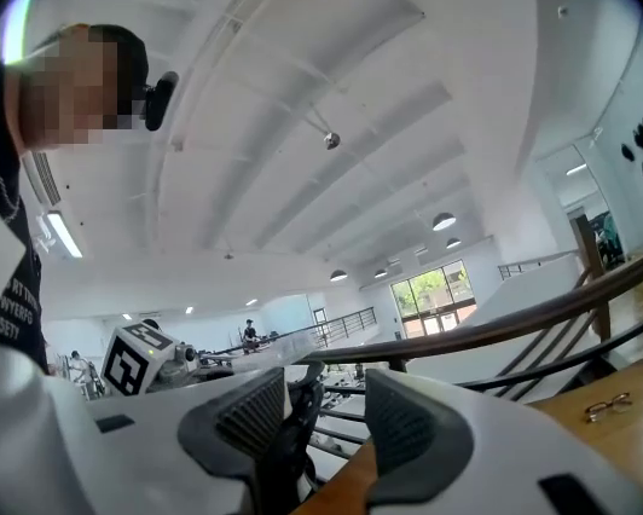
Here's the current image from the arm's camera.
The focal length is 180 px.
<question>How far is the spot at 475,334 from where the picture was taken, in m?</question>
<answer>0.474 m</answer>
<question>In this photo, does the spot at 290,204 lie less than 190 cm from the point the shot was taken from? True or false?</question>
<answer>False</answer>
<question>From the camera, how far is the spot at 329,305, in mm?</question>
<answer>5414 mm</answer>
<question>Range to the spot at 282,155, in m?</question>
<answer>2.720 m</answer>
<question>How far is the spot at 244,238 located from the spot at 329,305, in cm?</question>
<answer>311.3 cm</answer>
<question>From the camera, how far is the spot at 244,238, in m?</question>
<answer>4.795 m</answer>
